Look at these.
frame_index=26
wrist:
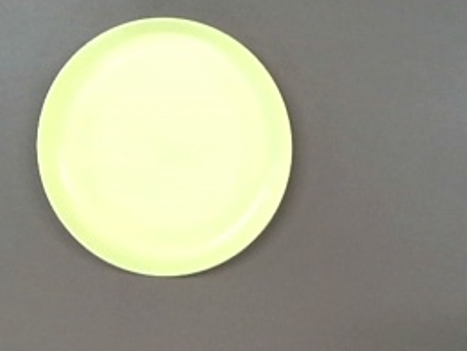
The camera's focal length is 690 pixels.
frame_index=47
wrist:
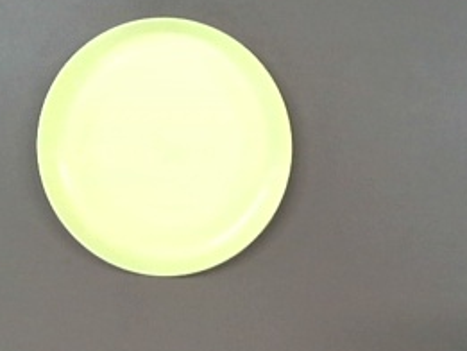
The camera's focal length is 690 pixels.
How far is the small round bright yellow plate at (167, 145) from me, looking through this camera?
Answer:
20.5 inches
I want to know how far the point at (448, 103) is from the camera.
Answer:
20.8 inches
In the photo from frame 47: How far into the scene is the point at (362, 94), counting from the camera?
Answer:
20.8 inches
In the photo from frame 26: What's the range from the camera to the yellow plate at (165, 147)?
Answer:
20.5 inches
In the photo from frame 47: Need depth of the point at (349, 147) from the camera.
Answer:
20.8 inches
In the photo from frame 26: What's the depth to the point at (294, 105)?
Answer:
20.8 inches
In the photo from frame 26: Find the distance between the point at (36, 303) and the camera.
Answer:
20.8 inches
